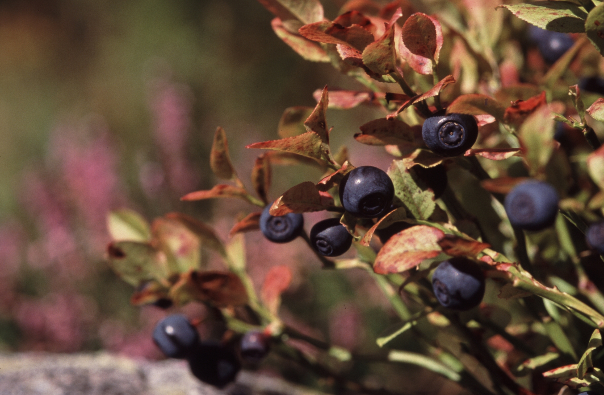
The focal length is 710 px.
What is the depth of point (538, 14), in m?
0.109
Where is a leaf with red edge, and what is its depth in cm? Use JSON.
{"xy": [296, 145], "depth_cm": 10.3}
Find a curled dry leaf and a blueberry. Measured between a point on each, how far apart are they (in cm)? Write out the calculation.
Curled dry leaf: pixel (408, 250), depth ≈ 10.2 cm
Blueberry: pixel (458, 284), depth ≈ 10.4 cm
Gap across the image ≈ 0.9 cm
Depth gap = 10.4 - 10.2 = 0.2 cm
Total distance = √(gap across the image² + depth gap²) = √(0.9² + 0.2²) = 0.9 cm
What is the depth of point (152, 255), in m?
0.144
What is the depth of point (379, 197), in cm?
10.2
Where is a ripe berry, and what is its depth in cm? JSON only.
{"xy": [367, 192], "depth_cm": 10.1}
